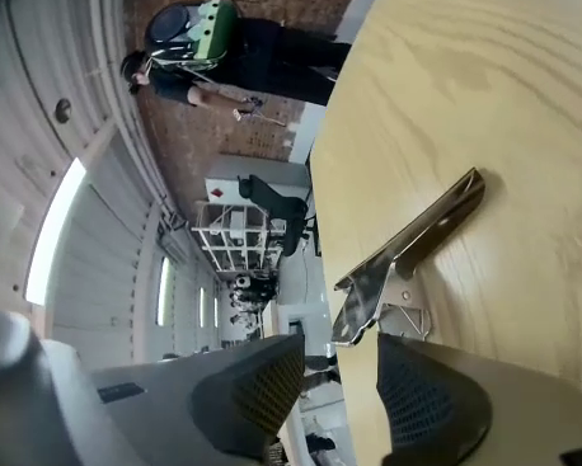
Operator: Report the depth value at pixel column 243, row 238. I need it in centimetres. Number only.
Robot: 425
Operator: How far is pixel column 224, row 174 from where the picture was taken in centimetres? Number only.
Robot: 277
Operator: how much deeper in the frame is pixel column 258, row 220 than pixel column 233, row 119
I need it in centimetres. Number only.
Robot: 200
Operator: Quick one: depth of pixel column 268, row 102 in centimetres? Number only.
Robot: 231
